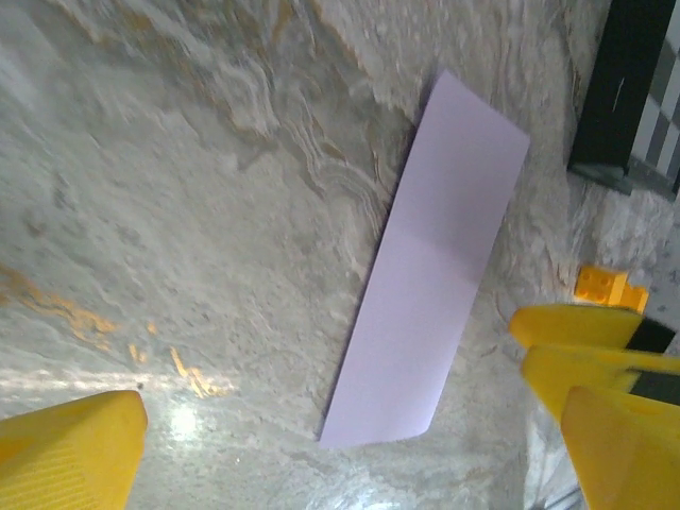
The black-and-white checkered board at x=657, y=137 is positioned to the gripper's right.
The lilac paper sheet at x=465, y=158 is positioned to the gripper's right.
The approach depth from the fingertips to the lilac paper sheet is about one hundred sixty-nine millimetres.
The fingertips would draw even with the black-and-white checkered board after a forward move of two hundred seventy-four millimetres.
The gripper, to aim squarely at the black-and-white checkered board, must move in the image up.
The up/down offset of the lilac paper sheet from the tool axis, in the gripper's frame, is nineteen millimetres up.
